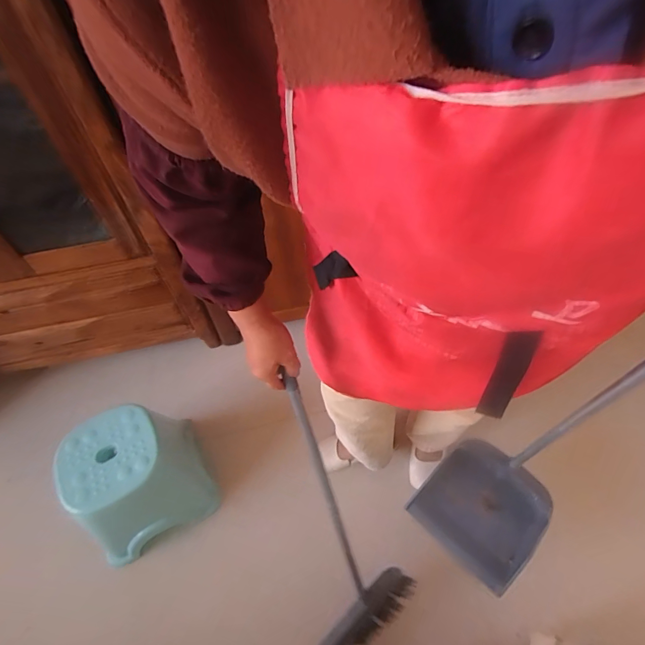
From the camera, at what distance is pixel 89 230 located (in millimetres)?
943

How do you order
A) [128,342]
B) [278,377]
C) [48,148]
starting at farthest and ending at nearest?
[128,342] > [48,148] > [278,377]

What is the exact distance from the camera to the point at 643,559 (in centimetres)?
100.2

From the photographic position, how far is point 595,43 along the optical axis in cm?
11.9

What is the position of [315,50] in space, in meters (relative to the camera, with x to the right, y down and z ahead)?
(-0.003, -0.102, 0.146)

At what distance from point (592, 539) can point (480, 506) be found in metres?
0.476

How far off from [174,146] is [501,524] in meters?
0.900

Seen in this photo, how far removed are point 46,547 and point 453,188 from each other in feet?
4.843

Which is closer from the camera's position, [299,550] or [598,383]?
[598,383]

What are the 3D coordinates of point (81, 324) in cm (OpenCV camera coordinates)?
(-70.5, 0.5, 113.1)

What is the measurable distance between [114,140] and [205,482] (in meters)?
0.866

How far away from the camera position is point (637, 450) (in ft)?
3.809

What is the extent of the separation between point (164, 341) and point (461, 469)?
1.014 m

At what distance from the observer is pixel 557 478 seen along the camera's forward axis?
114.5 cm

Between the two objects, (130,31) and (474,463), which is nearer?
(130,31)

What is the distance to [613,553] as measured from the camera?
3.323 ft

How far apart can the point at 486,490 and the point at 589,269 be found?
80.0 centimetres

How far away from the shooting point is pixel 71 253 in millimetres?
886

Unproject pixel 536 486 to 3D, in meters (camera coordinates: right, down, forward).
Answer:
(0.461, 0.354, 0.834)

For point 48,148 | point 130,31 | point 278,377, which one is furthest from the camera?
point 48,148

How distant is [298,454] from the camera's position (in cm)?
127.1

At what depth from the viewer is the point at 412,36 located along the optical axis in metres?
0.122

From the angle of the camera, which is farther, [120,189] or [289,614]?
[289,614]
